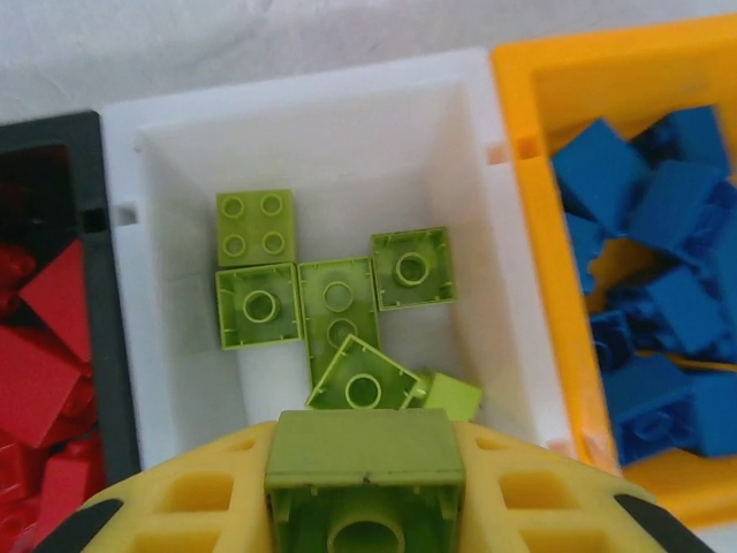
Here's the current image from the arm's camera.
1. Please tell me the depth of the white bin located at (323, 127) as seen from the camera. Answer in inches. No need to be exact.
about 6in
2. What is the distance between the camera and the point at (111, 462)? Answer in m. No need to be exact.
about 0.12m
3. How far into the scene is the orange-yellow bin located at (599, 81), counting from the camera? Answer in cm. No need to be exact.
about 15cm
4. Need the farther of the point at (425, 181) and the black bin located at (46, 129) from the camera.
the point at (425, 181)
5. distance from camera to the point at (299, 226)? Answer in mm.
about 208mm
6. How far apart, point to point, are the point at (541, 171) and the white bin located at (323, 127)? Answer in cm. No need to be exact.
about 7cm
